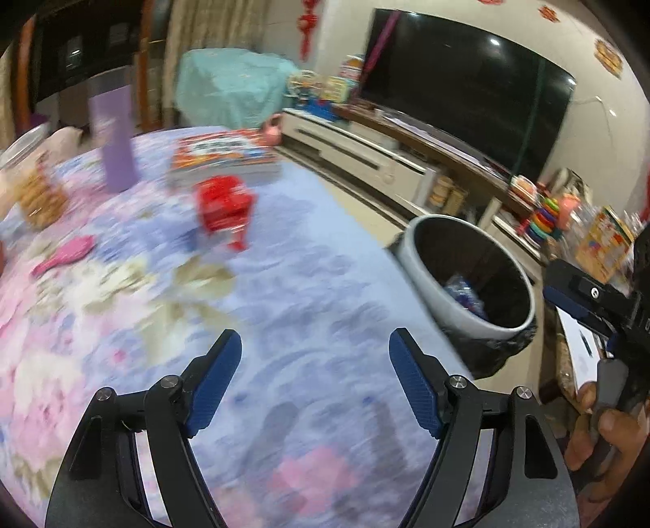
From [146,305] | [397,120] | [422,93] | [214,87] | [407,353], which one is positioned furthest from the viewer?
[214,87]

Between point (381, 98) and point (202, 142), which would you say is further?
point (381, 98)

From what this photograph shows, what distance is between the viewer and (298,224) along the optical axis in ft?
0.947

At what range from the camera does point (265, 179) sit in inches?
13.90

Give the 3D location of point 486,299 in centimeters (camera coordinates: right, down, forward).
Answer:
(27.2, 5.0, 32.3)

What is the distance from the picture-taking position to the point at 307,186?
1.192ft

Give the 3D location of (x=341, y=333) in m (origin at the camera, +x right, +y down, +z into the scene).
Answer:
(0.023, 0.054, 0.200)

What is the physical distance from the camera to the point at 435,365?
80mm

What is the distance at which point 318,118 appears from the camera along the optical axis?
146.6 cm

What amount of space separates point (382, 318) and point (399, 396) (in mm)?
71

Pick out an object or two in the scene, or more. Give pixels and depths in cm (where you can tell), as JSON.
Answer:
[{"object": "crumpled red wrapper", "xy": [222, 209], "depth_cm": 22.9}, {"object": "snack jar", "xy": [33, 183]}, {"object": "purple bottle", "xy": [116, 142], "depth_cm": 24.2}, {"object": "table", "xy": [317, 284], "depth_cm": 22.8}]

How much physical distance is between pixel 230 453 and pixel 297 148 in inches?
73.90

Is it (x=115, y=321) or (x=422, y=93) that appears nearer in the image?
(x=115, y=321)

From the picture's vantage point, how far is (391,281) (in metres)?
0.242

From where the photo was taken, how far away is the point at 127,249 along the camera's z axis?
0.723 ft

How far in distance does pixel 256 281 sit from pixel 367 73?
1537 millimetres

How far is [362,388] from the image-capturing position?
16.9cm

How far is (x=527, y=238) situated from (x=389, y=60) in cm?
119.7
